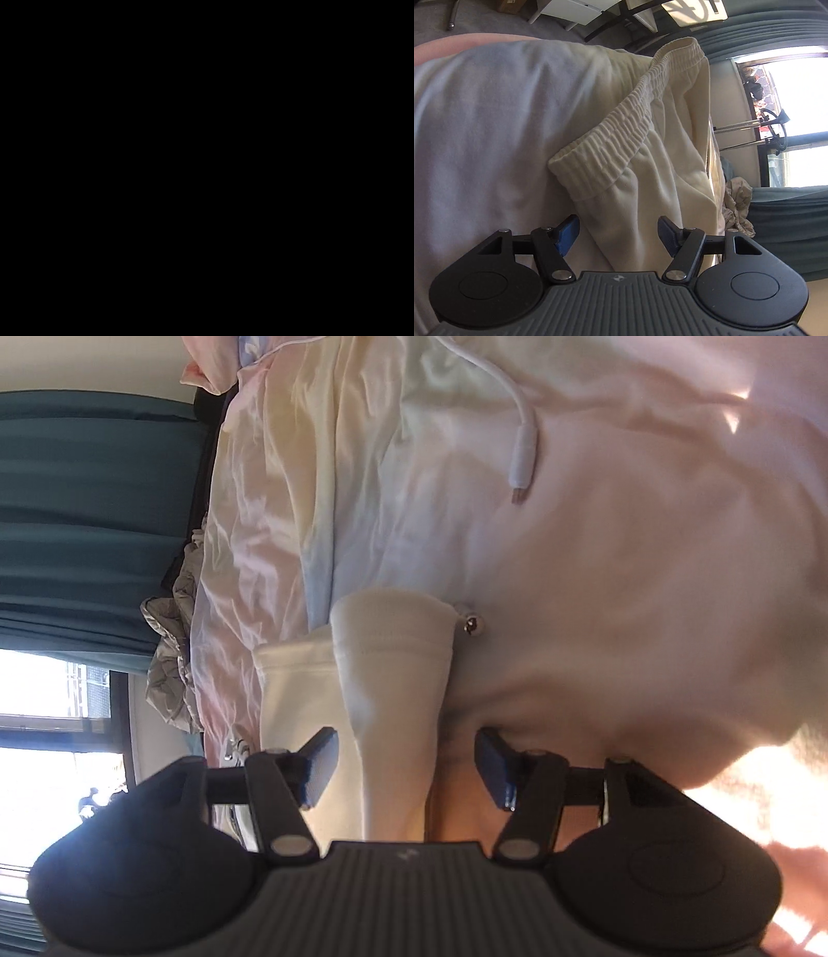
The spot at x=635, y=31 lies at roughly 1.53 m from the camera.
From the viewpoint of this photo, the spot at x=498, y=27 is 0.61 m away.
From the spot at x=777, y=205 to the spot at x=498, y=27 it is 2.36 m.
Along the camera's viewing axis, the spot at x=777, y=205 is 1.29 m out.
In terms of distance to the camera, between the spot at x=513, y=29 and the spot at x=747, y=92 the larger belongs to the spot at x=747, y=92.
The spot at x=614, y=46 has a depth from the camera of 1.33 m.
